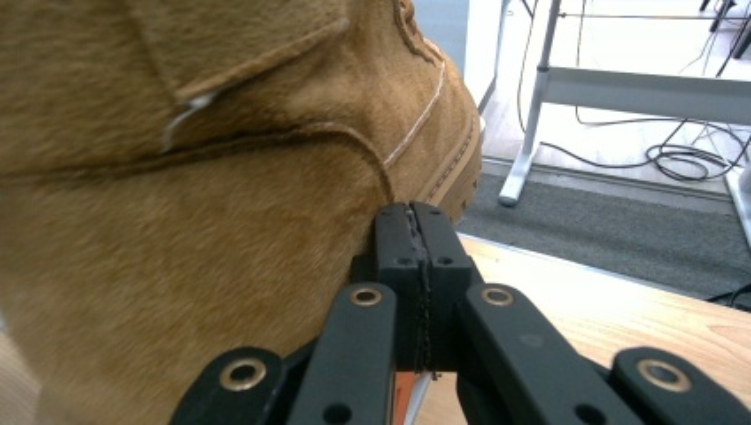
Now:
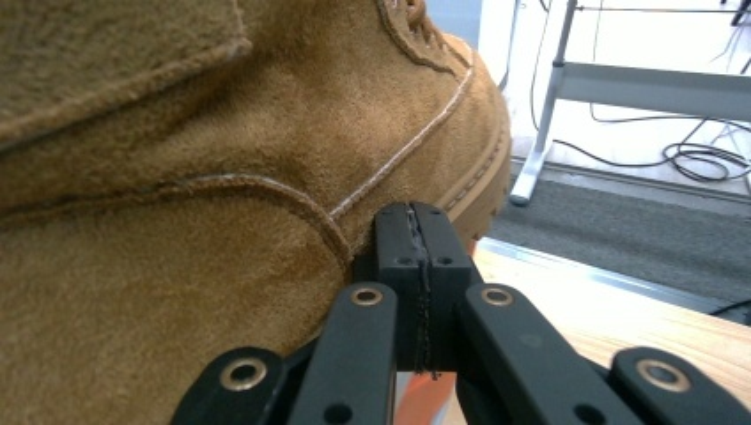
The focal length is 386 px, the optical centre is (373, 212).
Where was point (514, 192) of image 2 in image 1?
[503, 192]
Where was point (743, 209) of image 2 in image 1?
[722, 207]
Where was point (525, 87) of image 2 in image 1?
[512, 92]
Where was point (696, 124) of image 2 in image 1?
[676, 126]
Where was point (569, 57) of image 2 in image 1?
[554, 62]
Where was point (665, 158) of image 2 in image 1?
[647, 159]
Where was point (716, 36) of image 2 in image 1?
[692, 41]
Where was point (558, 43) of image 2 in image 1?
[543, 48]
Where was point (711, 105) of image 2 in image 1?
[688, 107]
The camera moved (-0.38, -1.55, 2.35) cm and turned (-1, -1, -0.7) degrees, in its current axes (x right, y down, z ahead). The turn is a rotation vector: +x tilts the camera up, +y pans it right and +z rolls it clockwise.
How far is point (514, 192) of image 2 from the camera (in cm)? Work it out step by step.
Same point in image 1: (503, 192)
Lens distortion: small
Without the rotation = (503, 192) rotated by (1, 1, 0.7) degrees = (511, 187)
Parallax in y = 187 - 192 = -5 px, too small to triangulate
Depth by eye: about 139.7 cm
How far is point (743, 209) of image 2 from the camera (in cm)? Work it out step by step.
Same point in image 1: (722, 207)
Lens distortion: small
Without the rotation = (722, 207) rotated by (1, 1, 0.7) degrees = (735, 205)
Parallax in x = 735 - 743 = -8 px, too small to triangulate
Depth by eye: about 128.6 cm
